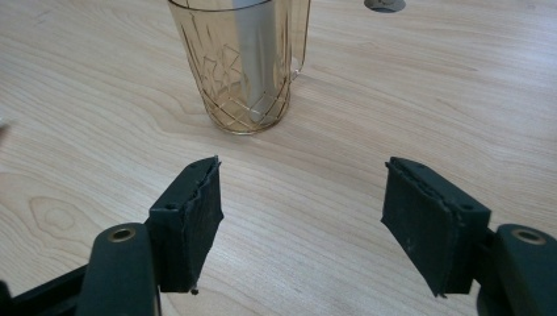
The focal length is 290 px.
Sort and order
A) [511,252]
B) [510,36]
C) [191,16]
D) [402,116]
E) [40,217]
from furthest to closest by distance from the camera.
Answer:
[510,36], [402,116], [40,217], [191,16], [511,252]

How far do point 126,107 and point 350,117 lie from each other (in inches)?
7.79

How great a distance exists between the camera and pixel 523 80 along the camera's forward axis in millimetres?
253

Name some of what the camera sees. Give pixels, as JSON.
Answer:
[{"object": "amber glass cup", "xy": [239, 62]}]

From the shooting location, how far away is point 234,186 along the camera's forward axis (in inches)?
7.93

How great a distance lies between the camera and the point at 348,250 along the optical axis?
17.0 cm

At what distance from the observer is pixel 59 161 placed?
0.730ft

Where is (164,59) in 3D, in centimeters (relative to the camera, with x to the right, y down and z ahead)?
(-11.9, -10.3, 30.0)

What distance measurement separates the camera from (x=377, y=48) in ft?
0.96

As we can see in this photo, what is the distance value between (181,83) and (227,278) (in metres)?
0.19

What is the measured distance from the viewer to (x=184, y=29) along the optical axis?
16.5cm

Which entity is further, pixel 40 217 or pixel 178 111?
pixel 178 111

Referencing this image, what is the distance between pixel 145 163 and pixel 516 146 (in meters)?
0.28

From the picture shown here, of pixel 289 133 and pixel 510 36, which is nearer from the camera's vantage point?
pixel 289 133

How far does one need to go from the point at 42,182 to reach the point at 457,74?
358 millimetres

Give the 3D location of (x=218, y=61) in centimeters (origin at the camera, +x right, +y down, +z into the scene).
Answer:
(-3.7, -6.1, 18.0)

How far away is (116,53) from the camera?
31.3 centimetres

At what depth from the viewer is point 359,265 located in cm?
16.5
